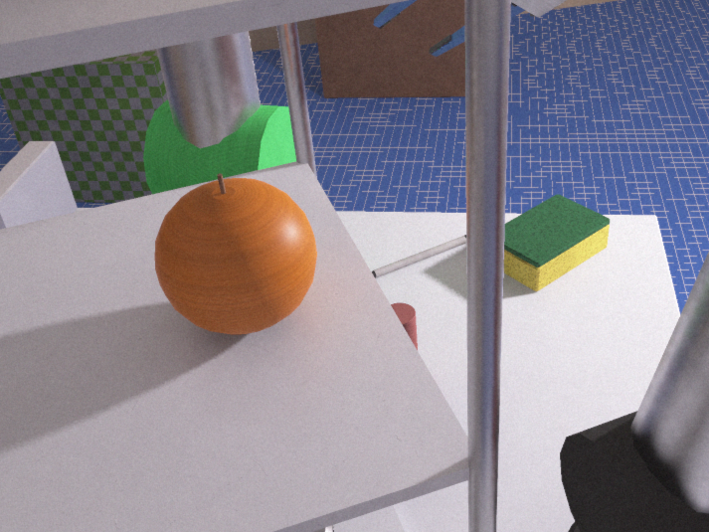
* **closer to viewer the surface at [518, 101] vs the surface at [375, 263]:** the surface at [375, 263]
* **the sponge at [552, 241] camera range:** 79.8 cm
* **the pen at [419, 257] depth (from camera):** 84.5 cm
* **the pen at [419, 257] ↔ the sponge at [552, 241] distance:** 13.5 cm
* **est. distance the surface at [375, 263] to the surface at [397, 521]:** 32.6 cm
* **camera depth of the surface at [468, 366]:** 31.8 cm
